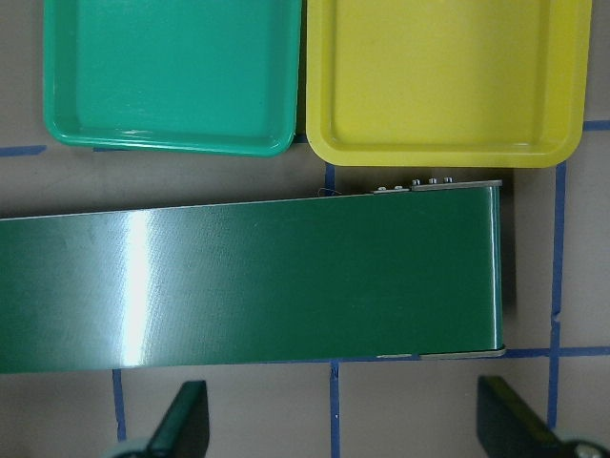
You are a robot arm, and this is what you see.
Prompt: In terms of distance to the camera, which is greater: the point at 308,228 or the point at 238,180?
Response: The point at 238,180.

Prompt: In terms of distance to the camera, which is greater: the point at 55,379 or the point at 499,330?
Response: The point at 55,379.

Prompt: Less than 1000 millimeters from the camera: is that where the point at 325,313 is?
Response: Yes.

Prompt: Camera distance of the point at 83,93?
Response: 459 millimeters.

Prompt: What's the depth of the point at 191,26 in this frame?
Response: 450 millimeters.

